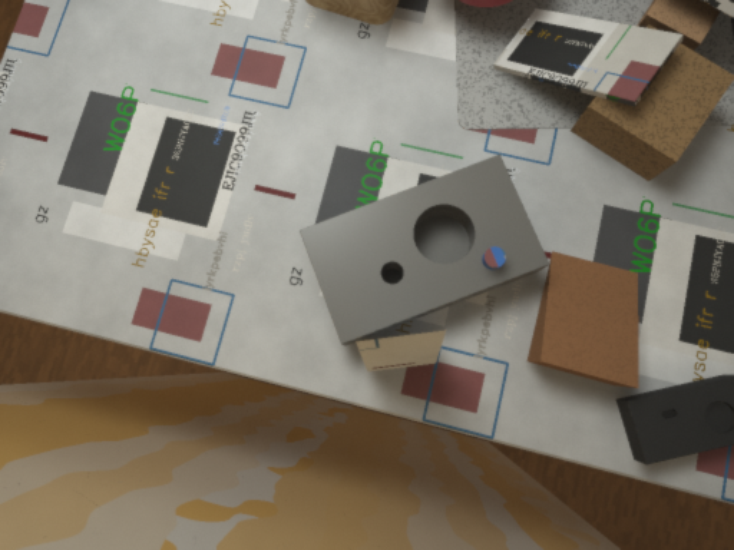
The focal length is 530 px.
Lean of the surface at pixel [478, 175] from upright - 90°
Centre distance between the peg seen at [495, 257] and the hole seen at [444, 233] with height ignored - 0.037 metres
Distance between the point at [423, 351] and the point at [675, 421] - 0.177 metres
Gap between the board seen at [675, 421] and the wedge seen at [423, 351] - 0.128 metres
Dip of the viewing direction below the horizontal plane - 80°
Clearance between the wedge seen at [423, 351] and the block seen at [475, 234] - 0.006 metres
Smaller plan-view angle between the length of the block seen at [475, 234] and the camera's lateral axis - 21°
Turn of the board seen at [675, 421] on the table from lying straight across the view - 13°
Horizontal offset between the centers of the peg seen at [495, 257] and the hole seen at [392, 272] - 0.069 metres
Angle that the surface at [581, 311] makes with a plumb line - 67°
